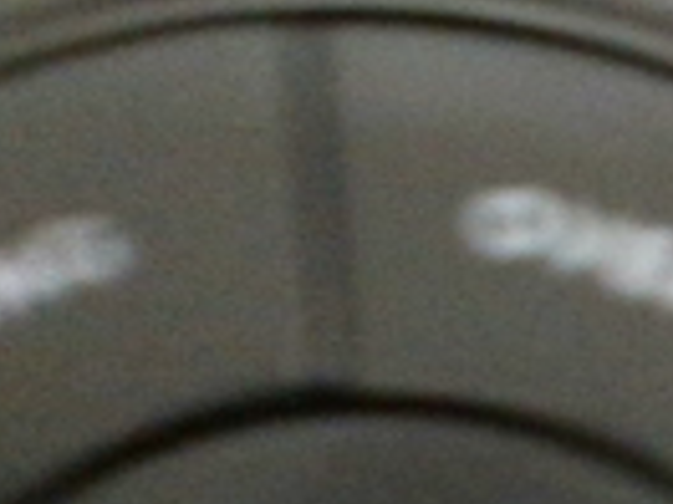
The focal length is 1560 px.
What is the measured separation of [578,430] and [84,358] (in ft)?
0.05

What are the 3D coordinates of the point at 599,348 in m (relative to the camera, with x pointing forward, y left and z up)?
(0.052, -0.009, -0.003)

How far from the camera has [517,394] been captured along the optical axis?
52mm

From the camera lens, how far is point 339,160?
54 millimetres

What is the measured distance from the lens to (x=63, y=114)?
0.06 meters

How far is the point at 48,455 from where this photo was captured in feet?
0.17

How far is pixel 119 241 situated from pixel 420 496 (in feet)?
0.04

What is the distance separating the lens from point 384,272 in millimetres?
53

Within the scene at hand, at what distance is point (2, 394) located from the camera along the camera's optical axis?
0.05 metres

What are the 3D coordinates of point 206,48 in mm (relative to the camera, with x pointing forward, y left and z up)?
(55, 4, 7)

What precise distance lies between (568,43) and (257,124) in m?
0.01

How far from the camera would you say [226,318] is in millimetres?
53

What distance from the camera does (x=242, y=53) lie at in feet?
0.18

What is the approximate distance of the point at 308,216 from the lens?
5.3 cm

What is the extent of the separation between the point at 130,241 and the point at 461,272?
1.1 cm

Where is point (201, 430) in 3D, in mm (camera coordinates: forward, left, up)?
(52, 4, -6)

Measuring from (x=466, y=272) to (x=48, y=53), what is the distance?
1.6 centimetres
